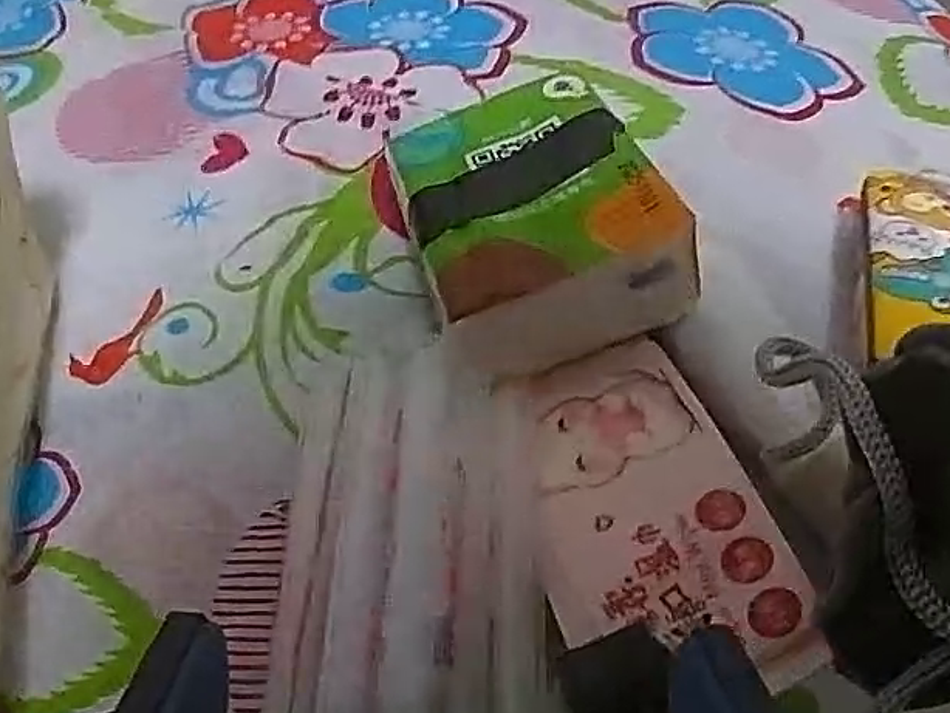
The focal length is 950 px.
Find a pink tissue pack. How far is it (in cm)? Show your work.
Pixel: (658, 532)
Edges: (541, 577), (756, 494)
Size in the image = sqrt((756 - 541)^2 + (577 - 494)^2) = 230 px
True size ≈ 4.1 cm
Depth = focal length * true size / size in the image = 950 * 4.1 / 230 = 16.9 cm
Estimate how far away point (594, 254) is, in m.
0.181
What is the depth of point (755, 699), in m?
0.093
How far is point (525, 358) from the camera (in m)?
0.191
